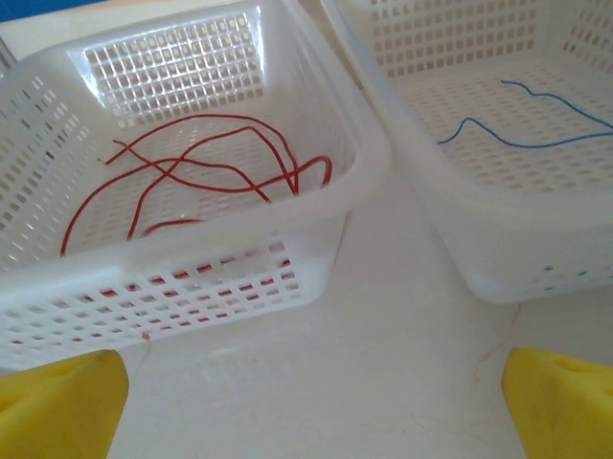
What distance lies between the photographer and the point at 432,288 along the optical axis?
0.715ft

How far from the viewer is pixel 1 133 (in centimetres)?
28.5

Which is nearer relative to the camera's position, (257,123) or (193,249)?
(193,249)

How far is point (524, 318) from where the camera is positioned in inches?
7.67

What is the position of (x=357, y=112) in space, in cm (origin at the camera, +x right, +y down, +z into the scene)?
(2.3, -5.2, 16.7)

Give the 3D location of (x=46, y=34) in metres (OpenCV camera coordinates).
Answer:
(-0.286, -0.214, 0.410)

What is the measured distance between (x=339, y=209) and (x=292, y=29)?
243 mm

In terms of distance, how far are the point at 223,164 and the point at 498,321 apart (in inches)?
9.42

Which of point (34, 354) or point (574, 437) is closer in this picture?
point (574, 437)

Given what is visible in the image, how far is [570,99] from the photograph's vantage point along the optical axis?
1.066 feet

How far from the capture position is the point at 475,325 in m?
0.197

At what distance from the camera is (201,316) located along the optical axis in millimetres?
193

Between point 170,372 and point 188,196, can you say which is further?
point 188,196

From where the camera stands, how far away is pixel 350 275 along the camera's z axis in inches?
9.23

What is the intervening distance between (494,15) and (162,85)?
13.65 inches

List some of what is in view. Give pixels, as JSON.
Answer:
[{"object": "blue-grey cable", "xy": [522, 145]}]

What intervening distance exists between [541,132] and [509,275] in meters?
0.193

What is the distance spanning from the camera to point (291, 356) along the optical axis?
0.203 metres
